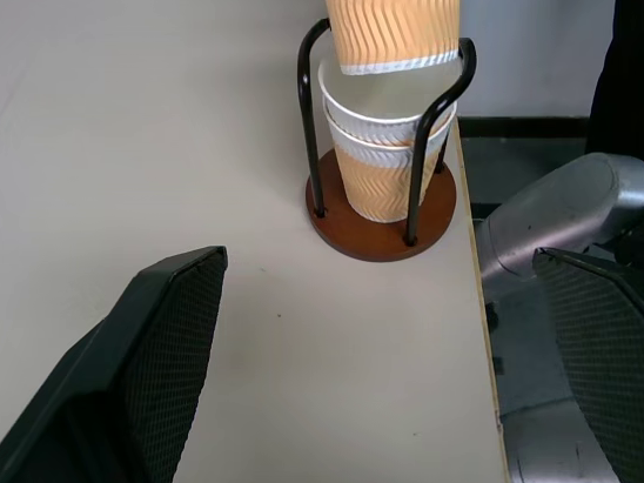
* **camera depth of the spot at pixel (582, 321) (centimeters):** 8.5
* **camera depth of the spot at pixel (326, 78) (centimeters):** 22.9
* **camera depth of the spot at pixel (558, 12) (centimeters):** 83.8
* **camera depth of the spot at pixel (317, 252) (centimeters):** 31.3
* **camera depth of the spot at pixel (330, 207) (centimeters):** 31.8
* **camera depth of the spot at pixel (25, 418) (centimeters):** 5.9
